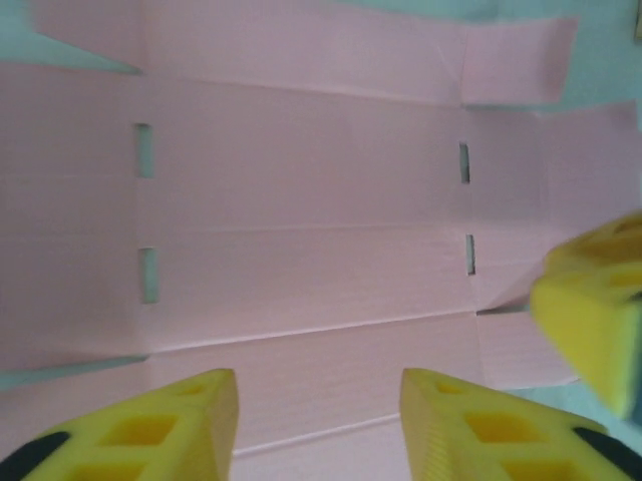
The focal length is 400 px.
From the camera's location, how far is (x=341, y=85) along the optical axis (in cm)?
17.0

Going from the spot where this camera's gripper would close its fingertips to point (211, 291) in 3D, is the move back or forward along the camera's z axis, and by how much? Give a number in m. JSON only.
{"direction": "forward", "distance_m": 0.053}

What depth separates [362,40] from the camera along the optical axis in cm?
17.5

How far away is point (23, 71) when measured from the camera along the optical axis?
0.13 m

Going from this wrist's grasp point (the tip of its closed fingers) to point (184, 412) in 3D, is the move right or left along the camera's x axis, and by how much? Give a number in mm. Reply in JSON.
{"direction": "left", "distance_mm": 24}

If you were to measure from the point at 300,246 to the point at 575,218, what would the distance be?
0.537 ft

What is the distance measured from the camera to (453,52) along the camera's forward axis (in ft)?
0.63

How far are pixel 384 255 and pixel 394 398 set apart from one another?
0.207ft

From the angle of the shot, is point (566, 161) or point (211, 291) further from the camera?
point (566, 161)

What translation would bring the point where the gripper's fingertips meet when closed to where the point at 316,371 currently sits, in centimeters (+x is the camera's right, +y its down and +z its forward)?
(0.0, 1.7, 6.7)

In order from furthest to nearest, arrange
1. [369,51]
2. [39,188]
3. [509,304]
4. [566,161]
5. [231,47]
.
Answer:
[566,161] → [509,304] → [369,51] → [231,47] → [39,188]

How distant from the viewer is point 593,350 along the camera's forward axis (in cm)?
10.3

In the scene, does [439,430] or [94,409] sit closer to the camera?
[439,430]

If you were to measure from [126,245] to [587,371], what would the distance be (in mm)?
147

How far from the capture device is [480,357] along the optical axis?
190 millimetres

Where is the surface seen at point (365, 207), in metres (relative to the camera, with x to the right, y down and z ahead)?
(0.022, -0.015, 0.171)

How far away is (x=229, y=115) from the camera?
0.15 m

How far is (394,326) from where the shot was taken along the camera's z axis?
17.4 cm

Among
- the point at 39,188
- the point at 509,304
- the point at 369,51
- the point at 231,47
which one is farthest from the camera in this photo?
the point at 509,304

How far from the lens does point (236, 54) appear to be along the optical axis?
6.04 inches

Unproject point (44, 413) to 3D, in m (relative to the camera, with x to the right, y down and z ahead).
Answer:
(-0.087, 0.055, 0.125)

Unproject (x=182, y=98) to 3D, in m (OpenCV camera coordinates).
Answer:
(-0.049, -0.053, 0.145)

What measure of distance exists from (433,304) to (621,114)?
7.07 inches

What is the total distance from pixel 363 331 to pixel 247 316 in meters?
0.05

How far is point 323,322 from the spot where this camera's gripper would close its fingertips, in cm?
6.9

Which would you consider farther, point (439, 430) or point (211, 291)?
point (211, 291)

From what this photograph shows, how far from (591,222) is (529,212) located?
49 mm
